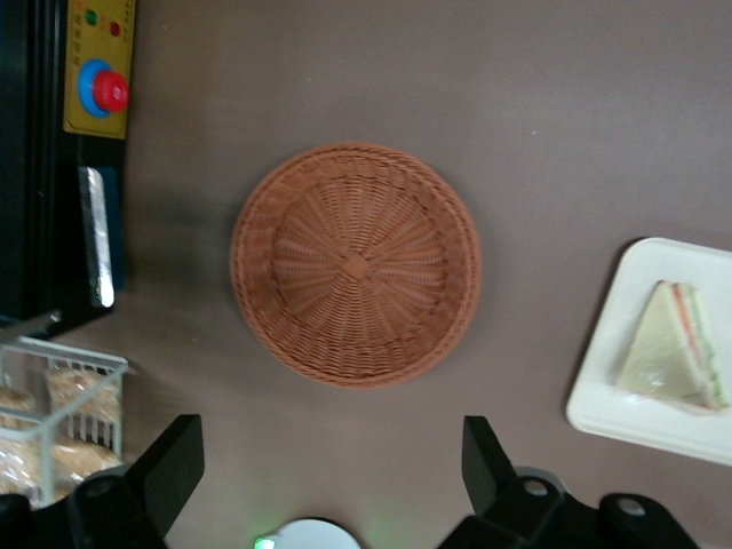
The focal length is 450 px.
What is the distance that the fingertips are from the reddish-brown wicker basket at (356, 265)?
0.402 meters
